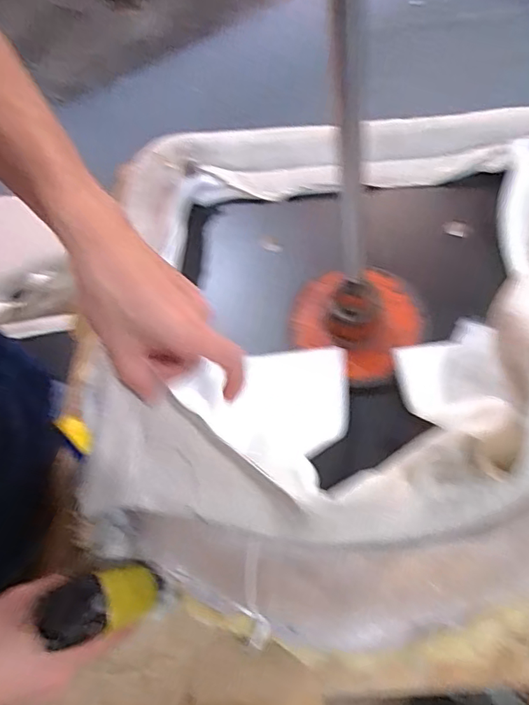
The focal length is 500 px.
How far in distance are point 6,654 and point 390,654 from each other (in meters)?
0.282

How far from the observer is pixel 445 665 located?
39.3 cm

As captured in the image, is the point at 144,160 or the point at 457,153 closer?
the point at 457,153

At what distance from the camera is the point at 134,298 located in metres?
0.346

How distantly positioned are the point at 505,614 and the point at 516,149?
0.502 meters

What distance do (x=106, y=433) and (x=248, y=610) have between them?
18.0 centimetres

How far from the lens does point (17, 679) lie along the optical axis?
36.4 centimetres

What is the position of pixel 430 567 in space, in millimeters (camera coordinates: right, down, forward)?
(136, 170, 376)

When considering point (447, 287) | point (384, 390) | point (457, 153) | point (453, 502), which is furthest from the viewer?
point (457, 153)

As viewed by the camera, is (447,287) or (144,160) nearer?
(447,287)

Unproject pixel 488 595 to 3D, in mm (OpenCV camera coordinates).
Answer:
(179, 190, 362)

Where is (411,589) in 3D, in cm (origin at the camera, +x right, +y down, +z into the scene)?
(11.8, 18.3, 36.8)

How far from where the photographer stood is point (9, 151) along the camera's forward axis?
0.350 meters

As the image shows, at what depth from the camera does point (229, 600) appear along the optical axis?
0.407 meters

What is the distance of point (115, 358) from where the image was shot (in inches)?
14.65

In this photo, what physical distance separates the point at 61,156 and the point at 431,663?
473mm

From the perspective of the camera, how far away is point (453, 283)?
537 millimetres

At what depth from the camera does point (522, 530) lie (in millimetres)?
372

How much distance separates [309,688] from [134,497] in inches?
36.07

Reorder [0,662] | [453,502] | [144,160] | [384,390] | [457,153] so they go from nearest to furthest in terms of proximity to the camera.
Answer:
[0,662]
[453,502]
[384,390]
[457,153]
[144,160]

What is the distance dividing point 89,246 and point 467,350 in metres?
0.333

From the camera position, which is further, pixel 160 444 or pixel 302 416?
pixel 302 416

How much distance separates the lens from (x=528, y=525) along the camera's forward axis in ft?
1.222
